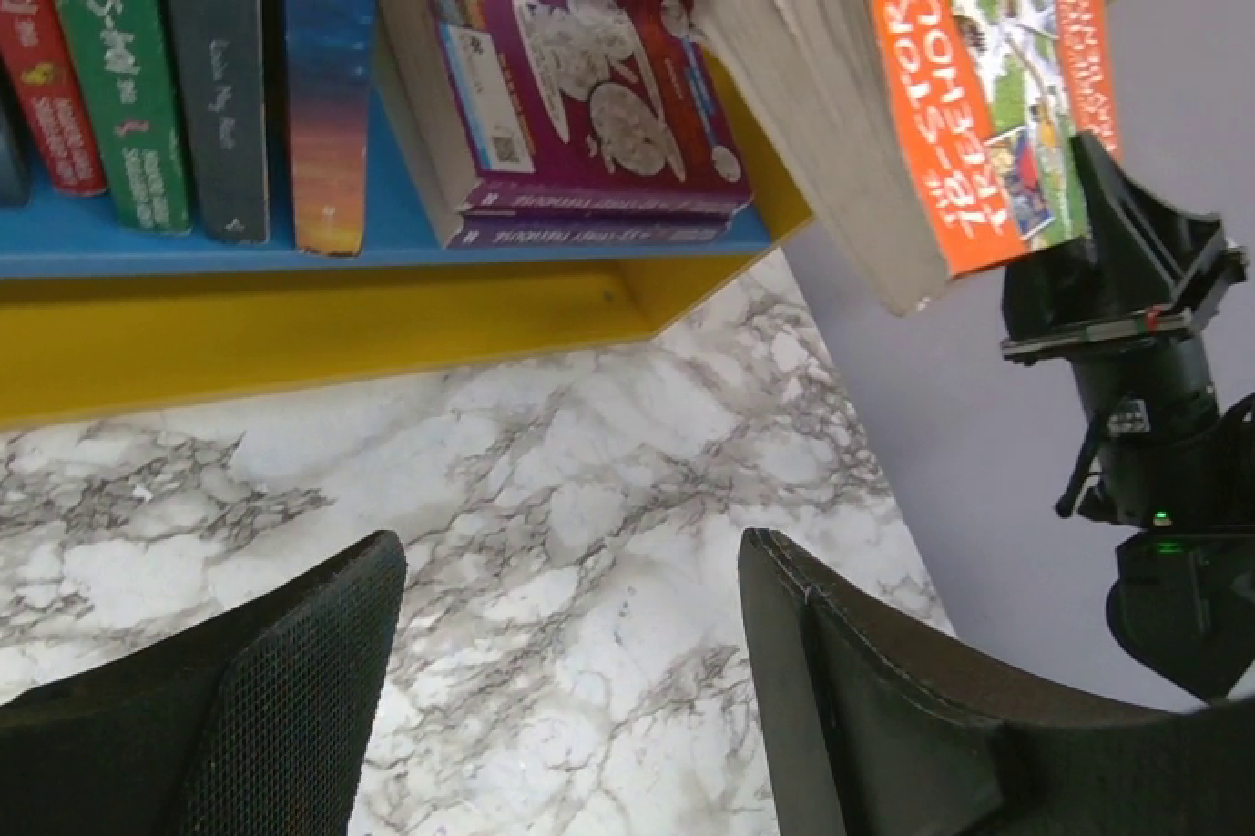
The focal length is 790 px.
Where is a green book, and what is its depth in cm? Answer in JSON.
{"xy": [132, 117], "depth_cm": 22.7}
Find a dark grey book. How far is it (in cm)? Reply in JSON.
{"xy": [228, 208], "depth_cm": 27.5}
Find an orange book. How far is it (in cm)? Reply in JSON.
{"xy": [926, 104], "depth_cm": 25.4}
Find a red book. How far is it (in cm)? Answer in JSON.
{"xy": [35, 81], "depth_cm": 21.8}
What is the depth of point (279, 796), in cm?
9.1
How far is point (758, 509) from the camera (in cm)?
65.4
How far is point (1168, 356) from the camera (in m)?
0.365
